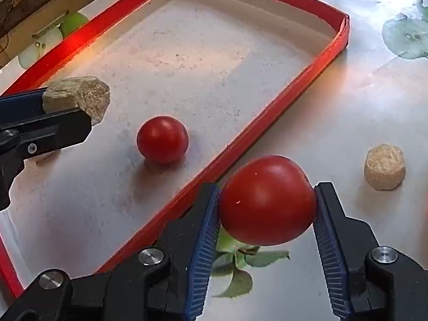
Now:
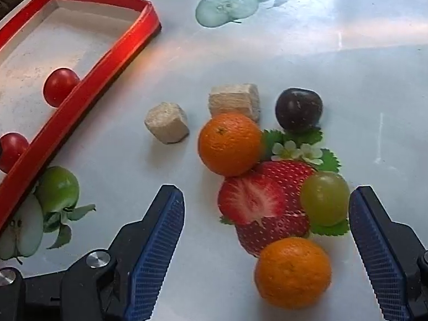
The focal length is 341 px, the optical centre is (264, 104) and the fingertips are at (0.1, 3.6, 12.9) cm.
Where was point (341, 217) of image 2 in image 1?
out of view
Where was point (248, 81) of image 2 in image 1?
out of view
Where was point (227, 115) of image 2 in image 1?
out of view
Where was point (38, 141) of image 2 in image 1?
[223, 157]
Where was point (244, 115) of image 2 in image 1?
out of view
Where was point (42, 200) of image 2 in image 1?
[221, 234]
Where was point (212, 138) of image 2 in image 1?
out of view
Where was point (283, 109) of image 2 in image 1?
out of view
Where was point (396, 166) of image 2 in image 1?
out of view
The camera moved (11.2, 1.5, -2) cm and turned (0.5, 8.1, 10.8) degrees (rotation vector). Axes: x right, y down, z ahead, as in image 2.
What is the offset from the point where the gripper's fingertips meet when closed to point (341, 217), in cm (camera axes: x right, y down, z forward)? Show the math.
Match in image 1: out of view, so can't triangulate
Estimated depth ≈ 16.1 cm
Right of the camera ≈ 3.9 cm
Down from the camera ≈ 5.7 cm
From the fingertips = (right, down, depth) − fingertips = (3.9, 5.7, 16.1) − (0.1, 3.6, 12.9) = (3.8, 2.1, 3.2) cm
If I closed now, would that point be between the fingertips? no
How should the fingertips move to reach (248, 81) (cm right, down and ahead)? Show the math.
Match in image 1: out of view, so can't triangulate
Estimated depth ≈ 24.0 cm
Right of the camera = (x − centre x) × depth / focal length = (248 − 264) × 24.0 / 341 = -1.1 cm
Down from the camera = (y − centre y) × depth / focal length = (81 − 104) × 24.0 / 341 = -1.6 cm
From the fingertips = (right, down, depth) − fingertips = (-1.1, -1.6, 24.0) − (0.1, 3.6, 12.9) = (-1.2, -5.2, 11.1) cm
If I closed now, would that point be between the fingertips? no
